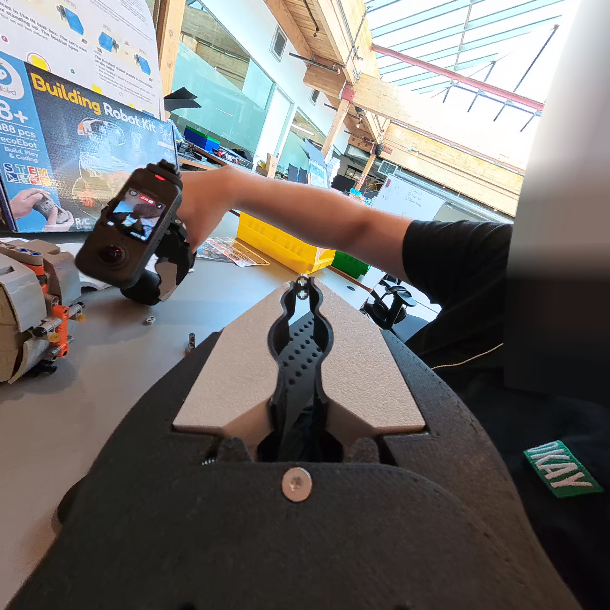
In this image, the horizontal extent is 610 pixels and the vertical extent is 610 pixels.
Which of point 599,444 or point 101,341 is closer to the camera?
point 599,444

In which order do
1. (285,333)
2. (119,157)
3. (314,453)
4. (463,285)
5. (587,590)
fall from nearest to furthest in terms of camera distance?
(285,333), (587,590), (314,453), (463,285), (119,157)

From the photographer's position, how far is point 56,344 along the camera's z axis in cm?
22.7

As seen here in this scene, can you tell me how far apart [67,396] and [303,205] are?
0.338m

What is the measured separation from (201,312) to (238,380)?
14.92 inches

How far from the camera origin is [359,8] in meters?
4.718

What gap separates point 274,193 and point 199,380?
1.067ft

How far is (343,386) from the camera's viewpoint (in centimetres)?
7.4

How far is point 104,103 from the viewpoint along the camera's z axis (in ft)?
1.454

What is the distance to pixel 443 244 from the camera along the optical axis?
1.156ft

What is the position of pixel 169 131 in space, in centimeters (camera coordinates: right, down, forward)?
(-29.6, -37.9, 56.7)

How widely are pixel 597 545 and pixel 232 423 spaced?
23.8 centimetres

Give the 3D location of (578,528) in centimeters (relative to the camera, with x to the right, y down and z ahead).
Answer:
(17.2, 14.0, 16.0)

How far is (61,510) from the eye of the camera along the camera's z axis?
0.547 ft

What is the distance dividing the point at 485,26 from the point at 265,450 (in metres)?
7.839

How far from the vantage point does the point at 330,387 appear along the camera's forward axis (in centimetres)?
7.4

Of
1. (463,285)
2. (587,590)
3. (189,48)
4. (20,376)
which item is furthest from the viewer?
(189,48)

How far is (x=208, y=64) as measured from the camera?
432.6cm

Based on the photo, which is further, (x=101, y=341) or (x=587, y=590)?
(x=101, y=341)

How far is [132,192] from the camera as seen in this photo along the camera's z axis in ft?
0.751

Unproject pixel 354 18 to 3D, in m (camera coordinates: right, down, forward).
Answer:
(0.907, -5.219, 4.718)

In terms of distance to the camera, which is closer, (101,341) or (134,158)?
(101,341)

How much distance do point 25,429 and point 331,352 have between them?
10.55 inches
